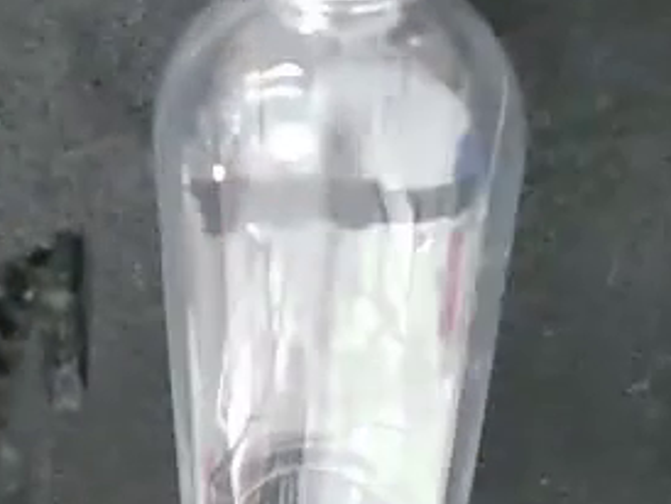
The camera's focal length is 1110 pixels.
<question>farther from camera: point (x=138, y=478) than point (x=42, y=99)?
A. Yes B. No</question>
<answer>A.</answer>
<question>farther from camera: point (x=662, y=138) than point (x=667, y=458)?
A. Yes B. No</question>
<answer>B.</answer>
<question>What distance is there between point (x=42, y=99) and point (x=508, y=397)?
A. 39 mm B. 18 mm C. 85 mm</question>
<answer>C.</answer>
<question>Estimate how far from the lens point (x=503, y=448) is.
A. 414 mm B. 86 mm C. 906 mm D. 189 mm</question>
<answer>D.</answer>
